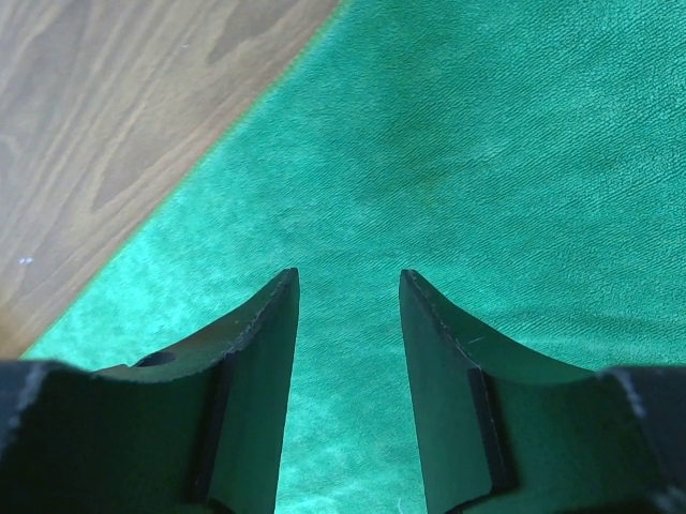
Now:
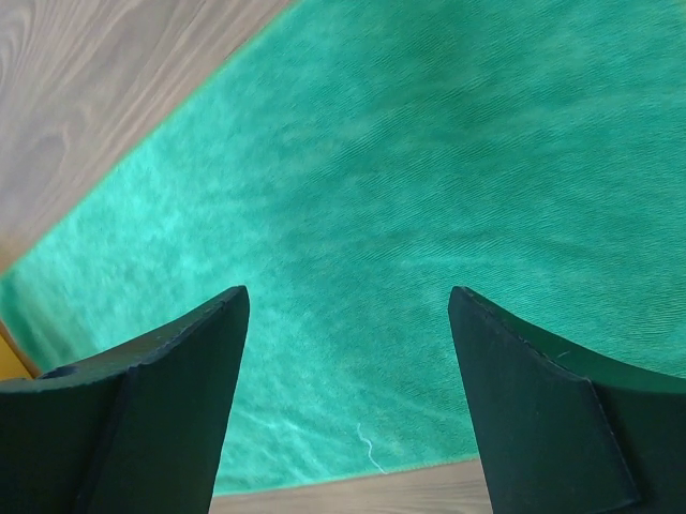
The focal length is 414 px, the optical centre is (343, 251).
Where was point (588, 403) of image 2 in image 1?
on the gripper
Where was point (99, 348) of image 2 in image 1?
hidden
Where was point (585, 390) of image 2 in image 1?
on the gripper
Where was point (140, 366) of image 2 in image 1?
on the gripper
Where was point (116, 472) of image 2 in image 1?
on the gripper
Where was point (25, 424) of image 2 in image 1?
on the gripper
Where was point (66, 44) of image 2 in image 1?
out of view
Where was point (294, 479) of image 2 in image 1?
out of view
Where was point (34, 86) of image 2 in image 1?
out of view
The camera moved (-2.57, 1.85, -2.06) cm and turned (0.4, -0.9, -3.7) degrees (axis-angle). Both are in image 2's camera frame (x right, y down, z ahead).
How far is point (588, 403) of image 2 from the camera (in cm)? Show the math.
In image 1: it moves with the camera, so can't triangulate
Estimated depth ≈ 6.2 cm
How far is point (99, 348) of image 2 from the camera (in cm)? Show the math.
In image 1: hidden, so can't triangulate
Estimated depth ≈ 37.6 cm
